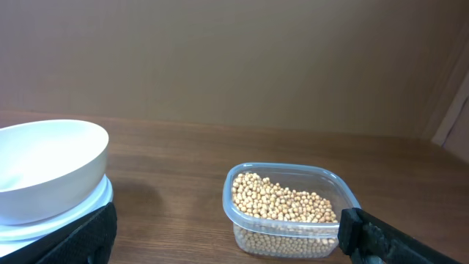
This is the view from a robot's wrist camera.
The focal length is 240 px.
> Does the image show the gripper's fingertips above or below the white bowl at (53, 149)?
below
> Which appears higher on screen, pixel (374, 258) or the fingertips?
the fingertips
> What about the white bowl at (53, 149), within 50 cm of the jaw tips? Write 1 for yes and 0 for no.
1
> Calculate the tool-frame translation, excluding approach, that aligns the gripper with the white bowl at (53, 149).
left: 27.1 cm; down: 10.1 cm
